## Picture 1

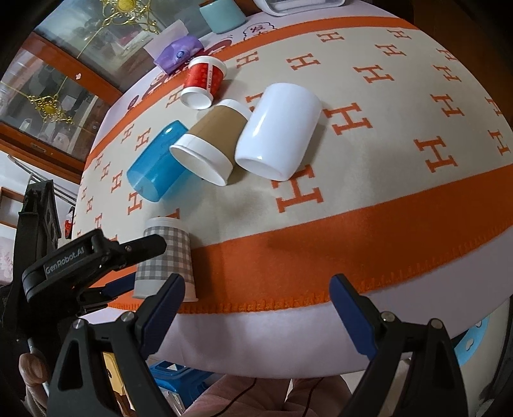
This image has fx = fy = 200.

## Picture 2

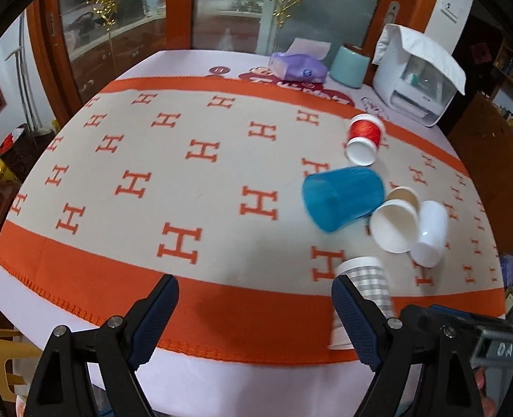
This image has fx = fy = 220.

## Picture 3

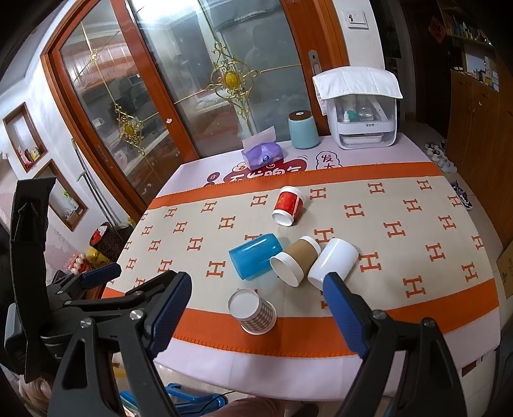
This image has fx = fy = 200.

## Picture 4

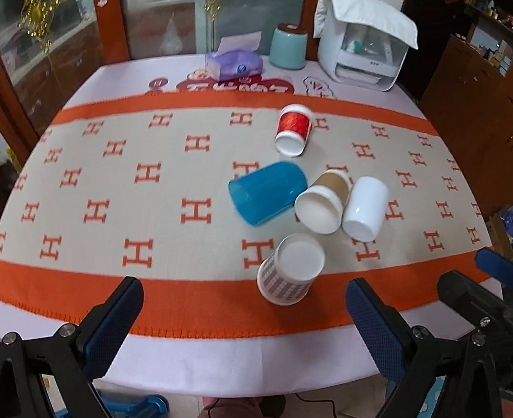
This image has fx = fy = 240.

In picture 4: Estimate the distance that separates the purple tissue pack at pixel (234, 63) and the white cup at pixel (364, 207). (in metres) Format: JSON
{"result_m": 0.48}
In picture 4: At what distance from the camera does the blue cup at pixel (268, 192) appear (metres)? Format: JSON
{"result_m": 0.32}
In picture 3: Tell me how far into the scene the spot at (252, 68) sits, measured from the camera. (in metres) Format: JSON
{"result_m": 0.61}
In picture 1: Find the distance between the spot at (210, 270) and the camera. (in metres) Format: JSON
{"result_m": 0.21}
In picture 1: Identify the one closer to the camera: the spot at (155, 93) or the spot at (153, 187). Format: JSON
{"result": "spot at (153, 187)"}
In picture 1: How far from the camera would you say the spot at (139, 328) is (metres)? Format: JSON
{"result_m": 0.06}
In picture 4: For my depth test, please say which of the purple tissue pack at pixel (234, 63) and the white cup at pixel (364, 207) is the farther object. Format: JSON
{"result": "purple tissue pack"}
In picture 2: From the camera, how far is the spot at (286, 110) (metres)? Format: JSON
{"result_m": 0.40}
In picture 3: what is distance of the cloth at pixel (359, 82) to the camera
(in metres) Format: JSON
{"result_m": 0.44}
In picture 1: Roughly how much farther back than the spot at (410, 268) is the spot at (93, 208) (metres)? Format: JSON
{"result_m": 0.24}
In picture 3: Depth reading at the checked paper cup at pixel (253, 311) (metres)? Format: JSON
{"result_m": 0.27}
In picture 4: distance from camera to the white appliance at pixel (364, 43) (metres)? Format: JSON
{"result_m": 0.53}
